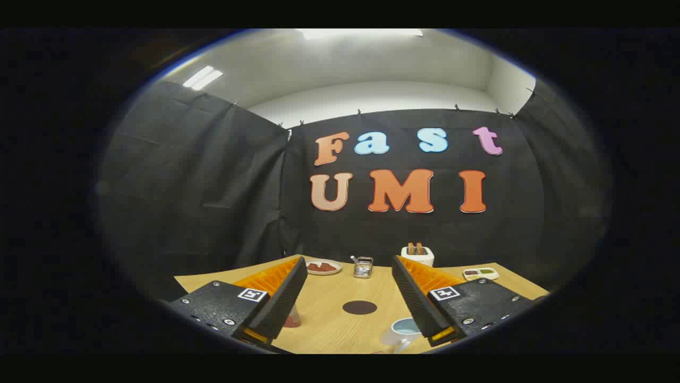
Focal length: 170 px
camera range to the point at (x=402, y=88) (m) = 1.264
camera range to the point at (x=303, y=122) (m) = 1.504
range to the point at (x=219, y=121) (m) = 0.886
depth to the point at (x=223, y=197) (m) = 0.950
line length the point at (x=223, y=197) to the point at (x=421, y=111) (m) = 1.501
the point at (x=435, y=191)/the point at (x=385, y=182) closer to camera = point at (x=435, y=191)
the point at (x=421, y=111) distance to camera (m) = 0.995
